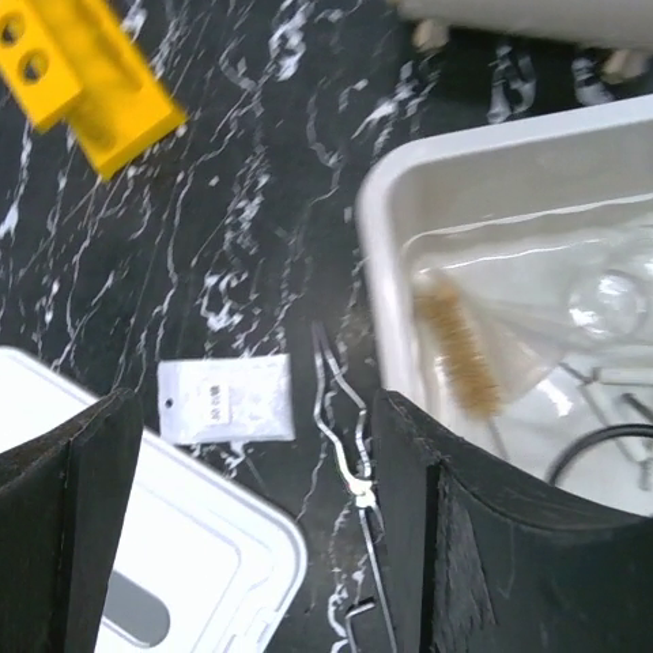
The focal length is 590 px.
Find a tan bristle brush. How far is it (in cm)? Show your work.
Pixel: (441, 312)
Edges: (428, 281), (488, 417)
Apparent size = √((488 − 428)² + (417 − 281)²) = 149 px
True size ≈ 9.6 cm
Depth = focal length × true size ÷ apparent size = 590 × 9.6 ÷ 149 = 38.0 cm
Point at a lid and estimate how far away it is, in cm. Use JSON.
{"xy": [212, 550], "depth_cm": 39.9}
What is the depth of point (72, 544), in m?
0.100
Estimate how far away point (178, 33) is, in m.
0.451
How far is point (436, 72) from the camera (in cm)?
41.2
